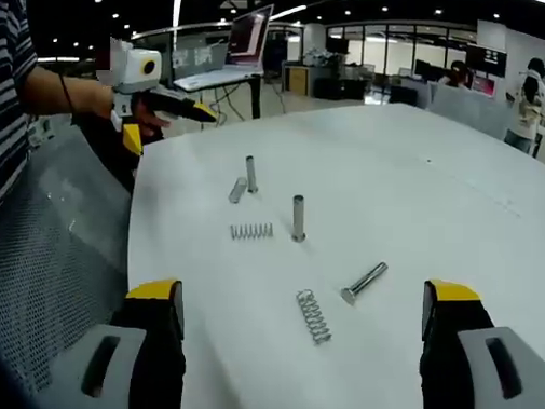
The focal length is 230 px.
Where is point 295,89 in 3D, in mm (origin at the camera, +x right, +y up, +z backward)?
(506, 2782, -5006)

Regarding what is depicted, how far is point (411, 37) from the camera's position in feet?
12.067

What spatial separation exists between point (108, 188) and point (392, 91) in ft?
16.751

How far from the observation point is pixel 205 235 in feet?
0.932

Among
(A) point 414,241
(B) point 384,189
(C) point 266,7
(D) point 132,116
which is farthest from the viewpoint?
(C) point 266,7

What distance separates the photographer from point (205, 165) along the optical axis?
0.454 meters

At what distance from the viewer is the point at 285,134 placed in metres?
0.584

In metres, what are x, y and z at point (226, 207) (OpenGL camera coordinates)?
(-0.068, -0.005, -0.332)

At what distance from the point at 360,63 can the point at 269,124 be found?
580.3 centimetres

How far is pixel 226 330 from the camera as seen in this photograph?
0.178 m

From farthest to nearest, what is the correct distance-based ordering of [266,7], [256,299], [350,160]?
[266,7]
[350,160]
[256,299]

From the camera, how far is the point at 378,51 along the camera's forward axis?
4.408 meters

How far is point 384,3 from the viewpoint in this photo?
3.414m

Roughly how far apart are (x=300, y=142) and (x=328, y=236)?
0.320m

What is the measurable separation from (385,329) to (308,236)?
0.143m

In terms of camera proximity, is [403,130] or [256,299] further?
[403,130]

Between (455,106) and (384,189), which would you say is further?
(455,106)

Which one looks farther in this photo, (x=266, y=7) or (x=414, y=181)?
(x=266, y=7)

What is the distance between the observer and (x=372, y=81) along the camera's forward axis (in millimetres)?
4726

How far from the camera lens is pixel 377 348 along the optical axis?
149 mm

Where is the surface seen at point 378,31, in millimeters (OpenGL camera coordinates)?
(2610, 4397, -4133)

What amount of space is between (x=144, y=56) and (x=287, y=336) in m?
0.374

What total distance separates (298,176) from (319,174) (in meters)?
0.039
